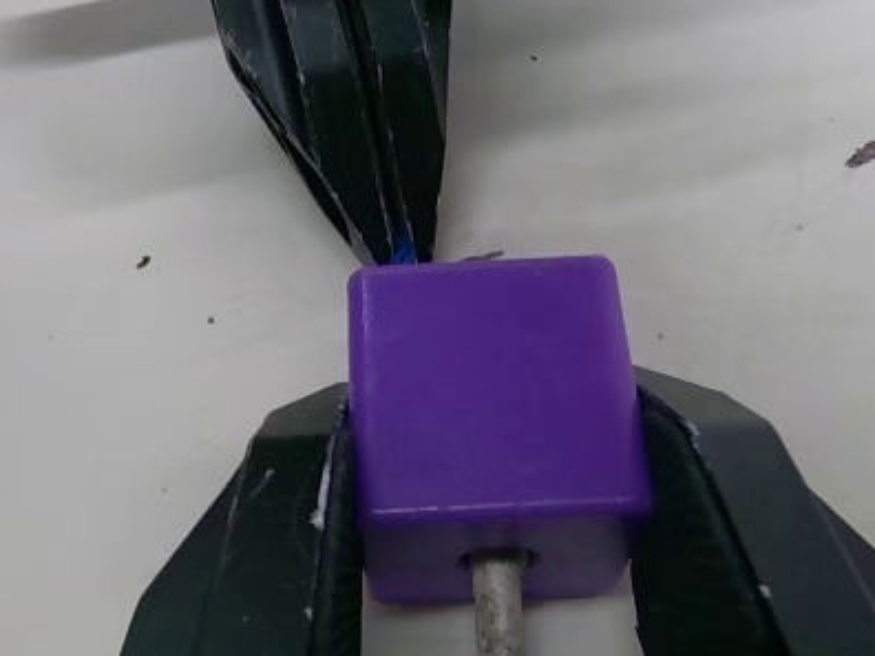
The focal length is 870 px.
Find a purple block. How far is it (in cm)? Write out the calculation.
Location: (493, 396)
Opposite edges: (490, 260), (506, 547)
Size in pixels = sqrt((506 - 490)^2 + (547 - 260)^2) = 287 px
Real size: about 2.8 cm
Depth = focal length * real size / size in pixels = 870 * 2.8 / 287 = 8.5 cm
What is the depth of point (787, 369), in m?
0.107
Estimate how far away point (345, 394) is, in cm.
8.9
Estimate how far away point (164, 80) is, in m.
0.143
